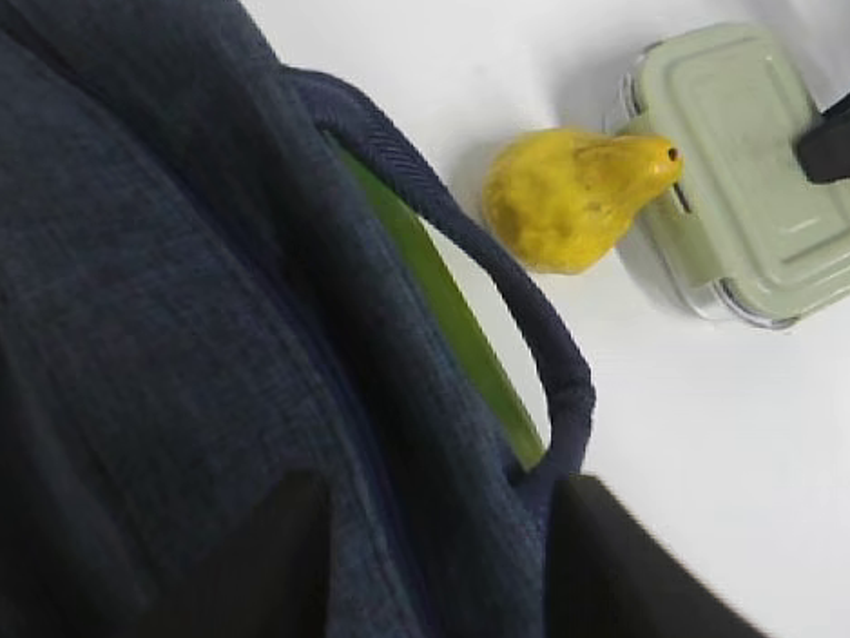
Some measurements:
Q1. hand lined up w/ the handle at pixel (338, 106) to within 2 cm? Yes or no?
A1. No.

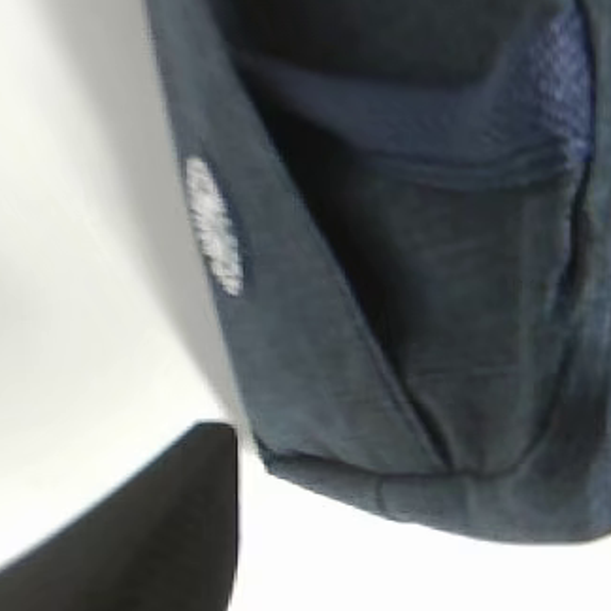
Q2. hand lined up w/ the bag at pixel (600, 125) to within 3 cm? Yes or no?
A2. No.

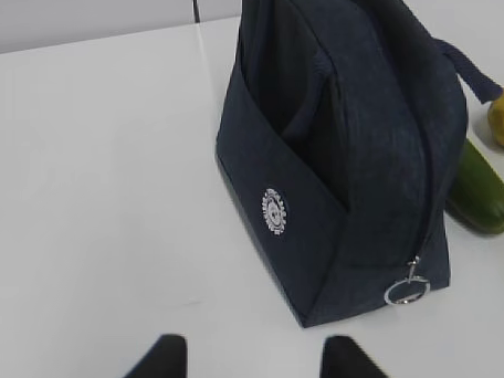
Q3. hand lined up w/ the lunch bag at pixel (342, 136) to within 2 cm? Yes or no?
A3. No.

